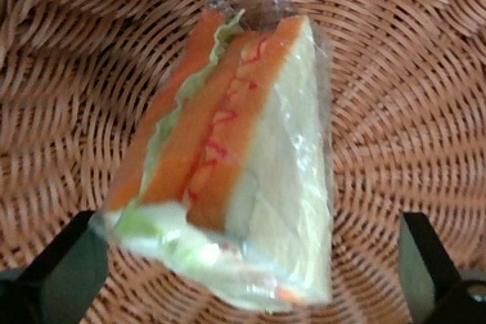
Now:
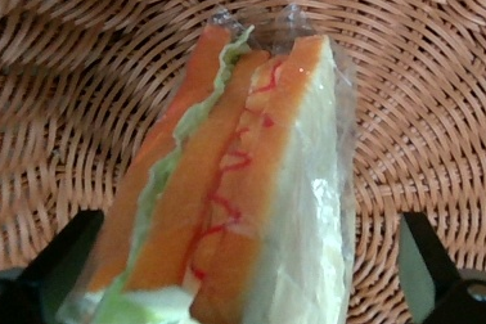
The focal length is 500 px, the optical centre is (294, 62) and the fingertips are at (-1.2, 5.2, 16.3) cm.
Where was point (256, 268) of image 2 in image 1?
[237, 187]
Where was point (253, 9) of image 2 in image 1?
out of view
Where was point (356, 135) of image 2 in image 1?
[337, 102]
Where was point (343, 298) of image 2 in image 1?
[327, 240]
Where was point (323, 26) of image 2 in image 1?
[305, 8]
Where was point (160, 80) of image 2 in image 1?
[165, 59]
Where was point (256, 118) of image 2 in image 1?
[244, 84]
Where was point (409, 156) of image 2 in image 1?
[384, 120]
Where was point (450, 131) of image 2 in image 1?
[420, 98]
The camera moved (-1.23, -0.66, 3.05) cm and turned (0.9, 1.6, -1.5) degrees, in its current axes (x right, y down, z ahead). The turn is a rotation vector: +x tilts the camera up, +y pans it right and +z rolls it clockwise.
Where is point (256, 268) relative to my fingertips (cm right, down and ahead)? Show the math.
In image 1: (237, 187)
Lens distortion: small
Without the rotation = (237, 187) rotated by (-0.9, -1.6, 1.5) degrees = (219, 194)
Disparity in y = 194 − 268 = -74 px
Pixels from centre = 194 − 62 = 132 px
Depth = (focal length × move down − pixels from centre × move ahead) ÷ disparity = (500 × (-0.66) − 132 × 3.05) ÷ (-74) = (-330 − 402.6) ÷ (-74) = -732.6 ÷ (-74) = 9.9 cm
Right of the camera = (x − centre x) × depth ÷ focal length = (256 − 294) × 9.9 ÷ 500 = -0.8 cm
Down from the camera = (y − centre y) × depth ÷ focal length = (268 − 62) × 9.9 ÷ 500 = 4.1 cm
From the fingertips = (right, down, depth) − fingertips = (-0.8, 4.1, 9.9) − (-1.2, 5.2, 16.3) = (0.4, -1.1, -6.4) cm
Is that point where the fingertips would close? no
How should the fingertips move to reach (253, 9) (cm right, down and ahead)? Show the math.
In image 1: out of view, so can't triangulate
Estimated depth ≈ 20.9 cm
Right of the camera = (x − centre x) × depth ÷ focal length = (253 − 294) × 20.9 ÷ 500 = -1.7 cm
Down from the camera = (y − centre y) × depth ÷ focal length = (9 − 62) × 20.9 ÷ 500 = -2.2 cm
From the fingertips = (right, down, depth) − fingertips = (-1.7, -2.2, 20.9) − (-1.2, 5.2, 16.3) = (-0.5, -7.4, 4.6) cm
Is that point where the fingertips would close? no
